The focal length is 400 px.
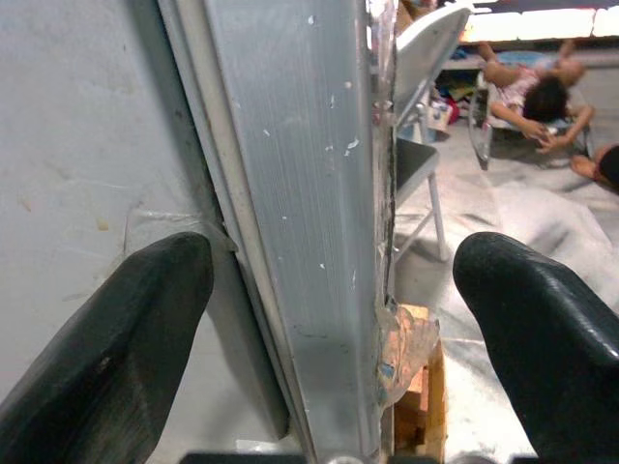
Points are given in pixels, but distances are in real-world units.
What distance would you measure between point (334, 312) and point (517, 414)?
47 mm

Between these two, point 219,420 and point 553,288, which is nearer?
point 553,288

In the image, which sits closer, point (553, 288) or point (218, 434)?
point (553, 288)

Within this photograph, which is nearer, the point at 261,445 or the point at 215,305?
the point at 215,305

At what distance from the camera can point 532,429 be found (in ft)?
0.239

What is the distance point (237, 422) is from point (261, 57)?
0.138m

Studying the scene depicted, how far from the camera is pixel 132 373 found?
0.062 meters

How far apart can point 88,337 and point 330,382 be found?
0.274ft

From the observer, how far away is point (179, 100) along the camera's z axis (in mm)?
81

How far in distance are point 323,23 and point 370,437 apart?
139mm

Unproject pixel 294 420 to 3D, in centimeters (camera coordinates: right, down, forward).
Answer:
(-0.7, 7.1, 14.9)

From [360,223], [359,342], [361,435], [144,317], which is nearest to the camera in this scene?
[144,317]

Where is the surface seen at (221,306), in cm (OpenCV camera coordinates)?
(-2.7, 2.2, 11.6)

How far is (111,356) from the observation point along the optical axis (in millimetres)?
58

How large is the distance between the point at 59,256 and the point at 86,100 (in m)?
0.048

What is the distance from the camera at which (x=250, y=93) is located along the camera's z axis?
72mm

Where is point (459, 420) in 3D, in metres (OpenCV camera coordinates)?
(0.312, 0.399, 0.830)

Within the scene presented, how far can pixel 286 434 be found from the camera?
0.163 metres

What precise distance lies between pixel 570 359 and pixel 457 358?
96.0 cm

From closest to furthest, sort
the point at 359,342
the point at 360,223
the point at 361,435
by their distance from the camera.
the point at 360,223, the point at 359,342, the point at 361,435

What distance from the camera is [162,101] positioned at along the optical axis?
8.0 centimetres

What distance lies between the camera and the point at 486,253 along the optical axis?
0.091 metres

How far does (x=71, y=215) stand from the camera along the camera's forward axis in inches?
3.89
